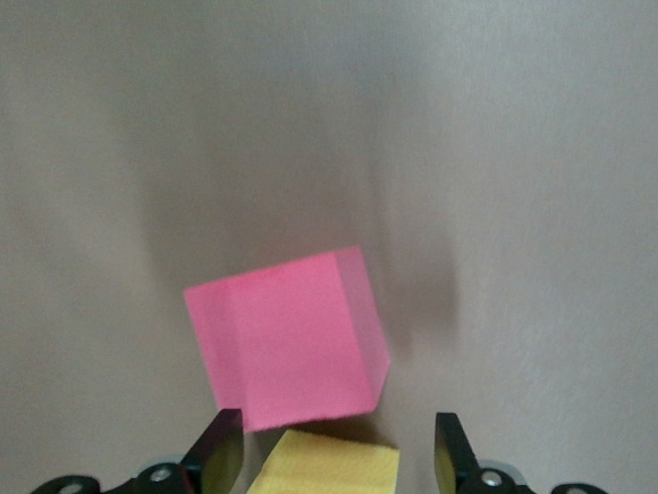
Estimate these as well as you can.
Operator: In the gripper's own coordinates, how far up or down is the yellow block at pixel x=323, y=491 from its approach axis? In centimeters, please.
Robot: 2.4 cm down.
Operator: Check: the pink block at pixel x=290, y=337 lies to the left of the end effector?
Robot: Yes.
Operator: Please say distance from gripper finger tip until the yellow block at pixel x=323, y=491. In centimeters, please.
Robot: About 2.6 cm.
